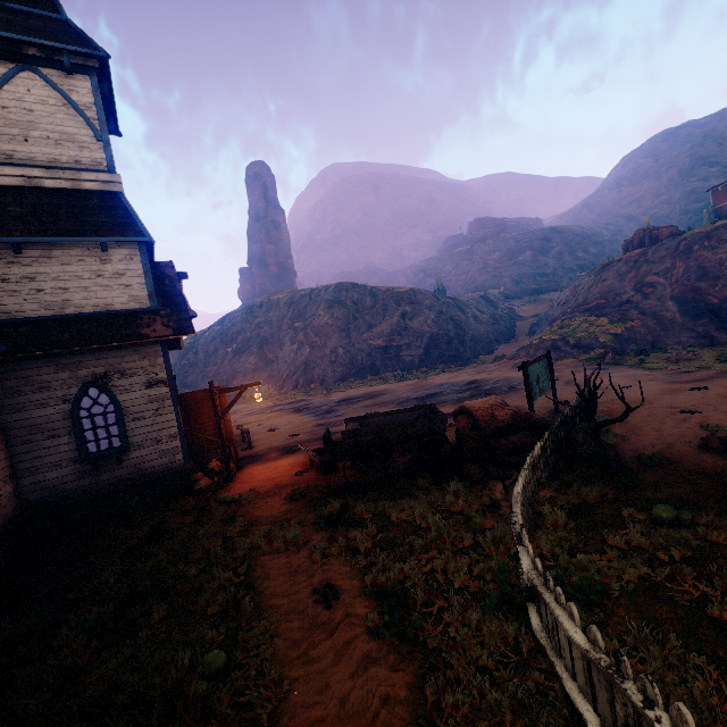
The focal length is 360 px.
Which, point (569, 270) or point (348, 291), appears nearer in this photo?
point (348, 291)

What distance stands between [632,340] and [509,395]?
13.4 metres

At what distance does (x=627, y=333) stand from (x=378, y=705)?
2883 cm

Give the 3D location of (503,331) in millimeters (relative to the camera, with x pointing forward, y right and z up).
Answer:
(43188, 16668, 3846)

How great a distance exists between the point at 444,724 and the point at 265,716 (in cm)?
185

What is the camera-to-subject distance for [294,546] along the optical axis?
703 centimetres

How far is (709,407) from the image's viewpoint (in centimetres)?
1125

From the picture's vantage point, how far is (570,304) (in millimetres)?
34531

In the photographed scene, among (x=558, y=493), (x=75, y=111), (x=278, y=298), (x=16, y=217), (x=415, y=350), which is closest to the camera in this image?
(x=558, y=493)

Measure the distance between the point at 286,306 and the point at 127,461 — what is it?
149 ft

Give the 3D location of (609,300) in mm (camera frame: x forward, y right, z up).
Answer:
(30125, 20381, 5225)

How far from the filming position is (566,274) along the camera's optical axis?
5953cm

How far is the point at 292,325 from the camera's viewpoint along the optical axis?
49.7m

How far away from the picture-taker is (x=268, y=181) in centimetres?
7200

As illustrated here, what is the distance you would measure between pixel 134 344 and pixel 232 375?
126ft

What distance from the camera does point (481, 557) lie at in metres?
5.64

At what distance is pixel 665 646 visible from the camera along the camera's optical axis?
3.86 metres

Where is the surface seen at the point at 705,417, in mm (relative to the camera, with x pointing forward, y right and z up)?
(10422, 9819, -1547)

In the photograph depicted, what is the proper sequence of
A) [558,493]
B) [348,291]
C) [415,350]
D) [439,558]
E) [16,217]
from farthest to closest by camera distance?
[348,291] > [415,350] > [16,217] > [558,493] > [439,558]

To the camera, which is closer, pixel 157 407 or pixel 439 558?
pixel 439 558

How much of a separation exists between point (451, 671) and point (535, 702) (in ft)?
2.60

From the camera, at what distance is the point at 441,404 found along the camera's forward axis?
738 inches
